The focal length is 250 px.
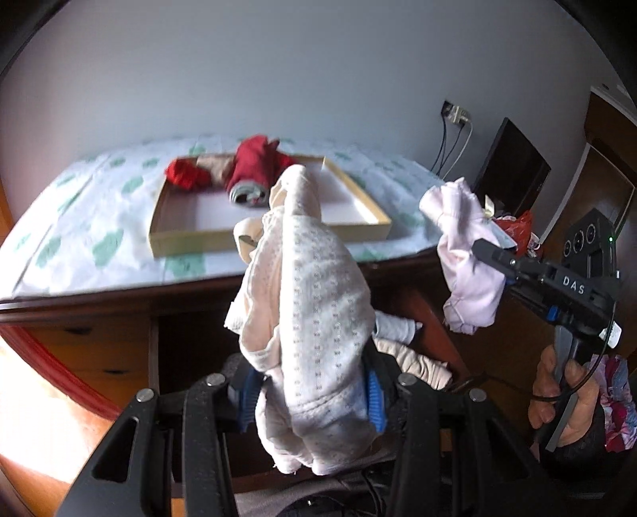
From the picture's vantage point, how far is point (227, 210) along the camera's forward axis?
0.993 ft

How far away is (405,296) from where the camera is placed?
1.357 feet

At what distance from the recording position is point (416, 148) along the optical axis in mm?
801

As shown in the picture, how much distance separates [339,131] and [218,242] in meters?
0.646

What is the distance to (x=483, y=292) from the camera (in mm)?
208

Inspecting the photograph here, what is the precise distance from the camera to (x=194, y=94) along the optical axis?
480mm

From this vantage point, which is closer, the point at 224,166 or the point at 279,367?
the point at 279,367

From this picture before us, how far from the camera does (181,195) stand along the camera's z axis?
30.9 cm

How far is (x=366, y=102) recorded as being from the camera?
634 mm

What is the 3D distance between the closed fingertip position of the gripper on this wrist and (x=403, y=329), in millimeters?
272

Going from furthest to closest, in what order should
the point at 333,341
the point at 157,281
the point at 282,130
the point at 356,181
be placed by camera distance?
the point at 282,130 → the point at 356,181 → the point at 157,281 → the point at 333,341

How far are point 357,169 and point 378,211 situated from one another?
0.848 ft

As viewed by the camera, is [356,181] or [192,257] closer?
[192,257]

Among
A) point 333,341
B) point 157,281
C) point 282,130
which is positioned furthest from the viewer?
point 282,130

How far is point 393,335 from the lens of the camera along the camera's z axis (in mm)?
352

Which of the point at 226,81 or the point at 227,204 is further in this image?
the point at 226,81

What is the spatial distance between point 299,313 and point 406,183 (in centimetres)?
56.1

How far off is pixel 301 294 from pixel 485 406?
7.9cm

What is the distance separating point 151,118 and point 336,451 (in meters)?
0.799

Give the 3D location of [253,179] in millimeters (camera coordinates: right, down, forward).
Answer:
(-78, -124, 304)

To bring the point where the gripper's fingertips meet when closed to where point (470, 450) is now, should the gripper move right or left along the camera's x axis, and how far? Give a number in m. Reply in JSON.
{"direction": "right", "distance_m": 0.046}

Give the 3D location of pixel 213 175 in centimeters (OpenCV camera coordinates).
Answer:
(-15.1, -14.6, 32.8)

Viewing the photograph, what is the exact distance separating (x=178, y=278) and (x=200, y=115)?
23.12 inches

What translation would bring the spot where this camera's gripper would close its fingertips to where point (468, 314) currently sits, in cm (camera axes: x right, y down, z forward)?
(17.0, 1.1, 9.1)

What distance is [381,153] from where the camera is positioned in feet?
2.387

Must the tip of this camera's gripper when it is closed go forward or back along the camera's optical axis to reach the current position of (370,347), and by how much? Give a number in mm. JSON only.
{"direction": "back", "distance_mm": 33}

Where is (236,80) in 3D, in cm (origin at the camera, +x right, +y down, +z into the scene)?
(-20.9, -52.8, 49.1)
